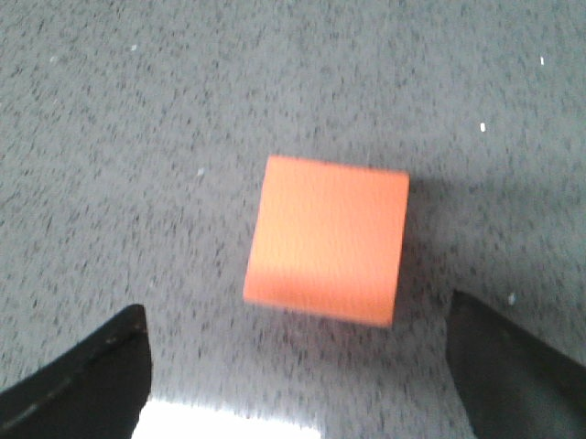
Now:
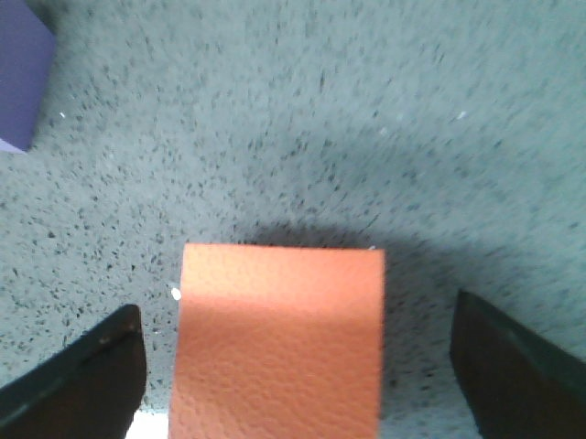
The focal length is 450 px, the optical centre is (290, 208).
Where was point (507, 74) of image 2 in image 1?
[165, 22]
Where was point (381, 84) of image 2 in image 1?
[80, 29]
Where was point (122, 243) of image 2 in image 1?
out of view
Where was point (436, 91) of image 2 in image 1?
[115, 34]
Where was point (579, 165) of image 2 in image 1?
[200, 83]
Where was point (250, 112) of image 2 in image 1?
out of view
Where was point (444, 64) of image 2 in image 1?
[124, 15]
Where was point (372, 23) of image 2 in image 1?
out of view
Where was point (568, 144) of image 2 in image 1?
[196, 69]
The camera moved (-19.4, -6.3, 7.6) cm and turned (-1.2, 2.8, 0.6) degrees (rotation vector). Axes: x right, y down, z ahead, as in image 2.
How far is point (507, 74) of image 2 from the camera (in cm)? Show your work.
Match in image 1: (165, 22)
Lens distortion: small
Corrected for the turn = (165, 22) rotated by (1.2, -2.8, -0.6) degrees = (138, 9)
Parallax in x = 138 - 507 = -369 px
Pixels from centre = 138 - 290 = -152 px
Depth = (focal length * move right - pixels from centre * move ahead) / parallax = (450 * (-19.4) - (-152) * 7.6) / (-369) = (-8730 - (-1155.2)) / (-369) = -7574.8 / (-369) = 20.5 cm
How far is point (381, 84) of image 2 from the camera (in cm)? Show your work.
Match in image 1: (80, 29)
Lens distortion: small
Corrected for the turn = (80, 29) rotated by (1.2, -2.8, -0.6) degrees = (49, 16)
Parallax in x = 49 - 381 = -332 px
Pixels from centre = 49 - 290 = -241 px
Depth = (focal length * move right - pixels from centre * move ahead) / parallax = (450 * (-19.4) - (-241) * 7.6) / (-332) = (-8730 - (-1831.6)) / (-332) = -6898.4 / (-332) = 20.8 cm
